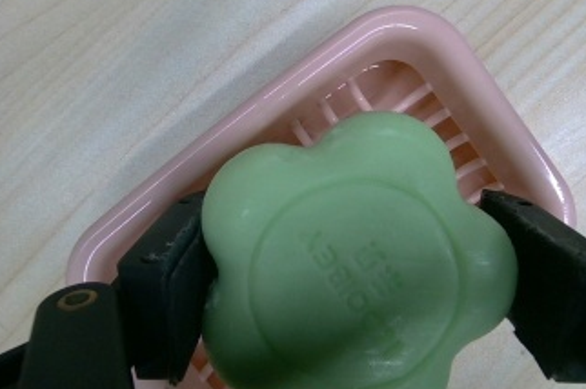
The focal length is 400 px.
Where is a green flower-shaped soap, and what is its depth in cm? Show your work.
Pixel: (366, 266)
Edge pixels: (218, 263), (514, 258)
Apparent size = √((514 - 218)² + (263 - 258)²) = 296 px
True size ≈ 5.8 cm
Distance = focal length · true size / apparent size = 400 · 5.8 / 296 = 7.8 cm
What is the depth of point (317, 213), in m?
0.072
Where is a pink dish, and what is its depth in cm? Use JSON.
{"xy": [395, 64], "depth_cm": 11.7}
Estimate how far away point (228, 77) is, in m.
0.129
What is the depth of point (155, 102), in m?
0.129
